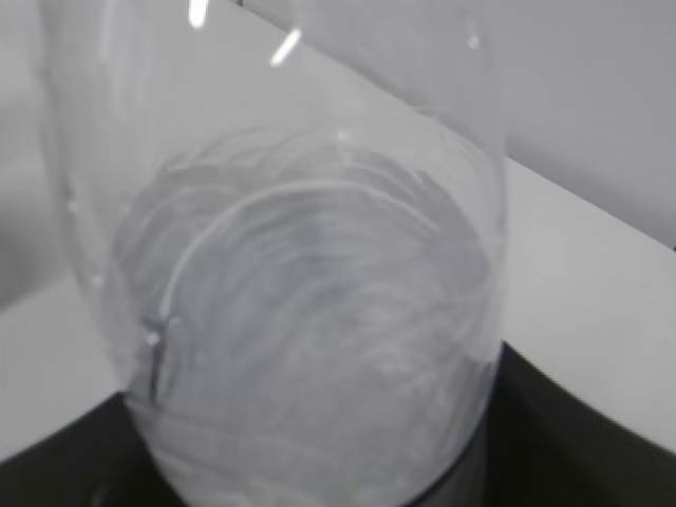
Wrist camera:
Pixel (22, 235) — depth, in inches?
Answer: Around 10.3 inches.
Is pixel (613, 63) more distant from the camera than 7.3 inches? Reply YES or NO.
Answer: YES.
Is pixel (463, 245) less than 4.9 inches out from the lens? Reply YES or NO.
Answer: NO.
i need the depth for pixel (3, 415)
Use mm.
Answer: Around 200 millimetres.
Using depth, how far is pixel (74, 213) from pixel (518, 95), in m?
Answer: Around 0.296 metres.
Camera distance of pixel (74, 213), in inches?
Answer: Around 11.0 inches.
